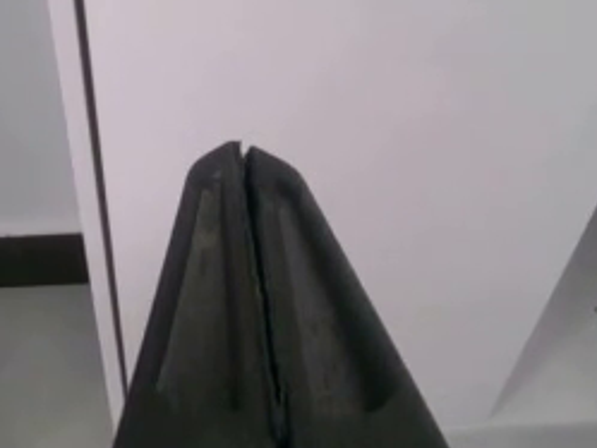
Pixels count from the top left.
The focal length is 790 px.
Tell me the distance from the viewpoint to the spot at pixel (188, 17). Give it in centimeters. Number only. 30.1
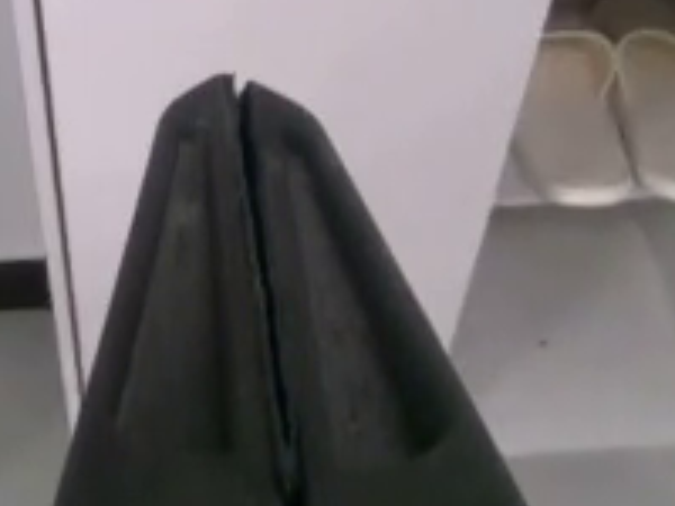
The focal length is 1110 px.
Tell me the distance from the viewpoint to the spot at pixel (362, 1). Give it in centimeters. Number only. 53.7
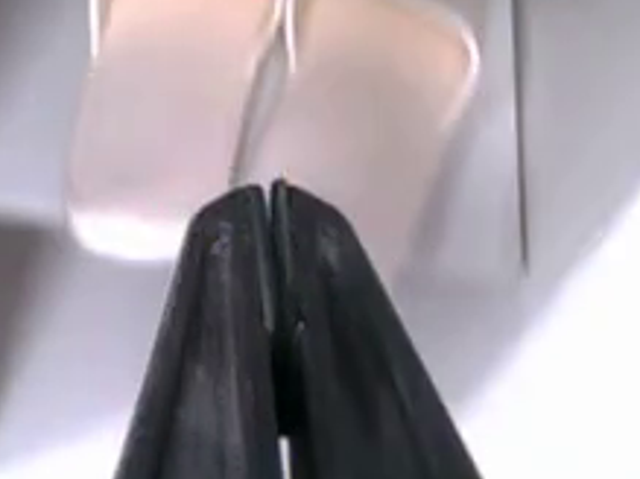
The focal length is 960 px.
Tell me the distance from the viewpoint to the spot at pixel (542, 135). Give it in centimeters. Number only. 39.9
